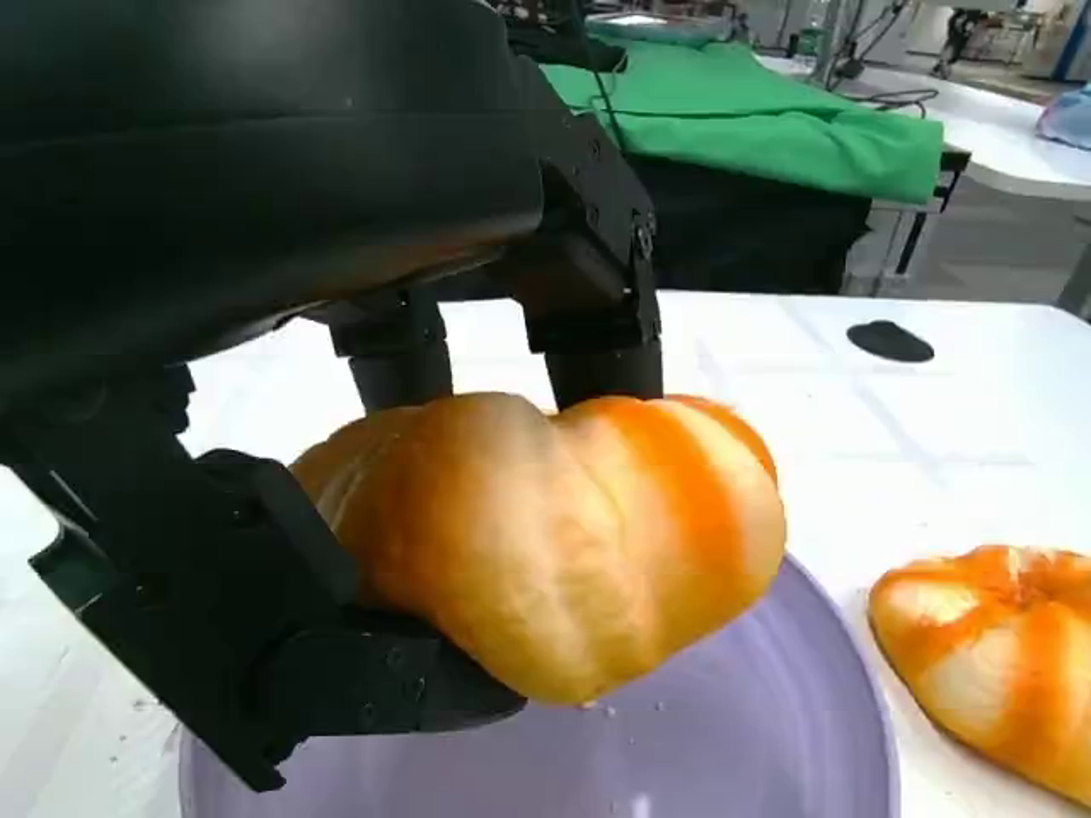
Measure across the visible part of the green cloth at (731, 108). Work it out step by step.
Real size ≈ 33.3 cm
Opposite edges: (606, 84), (941, 148)
Size in the image = √((941 − 606)² + (148 − 84)²) = 341 px
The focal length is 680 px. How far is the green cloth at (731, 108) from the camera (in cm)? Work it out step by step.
Distance from the camera = focal length × real size / size in the image = 680 × 33.3 / 341 = 66.4 cm
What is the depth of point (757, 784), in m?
0.192
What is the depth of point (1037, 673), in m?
0.198
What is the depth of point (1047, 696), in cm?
19.5
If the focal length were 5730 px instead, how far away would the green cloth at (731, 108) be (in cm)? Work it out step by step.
Distance from the camera = focal length × real size / size in the image = 5730 × 33.3 / 341 = 559.6 cm
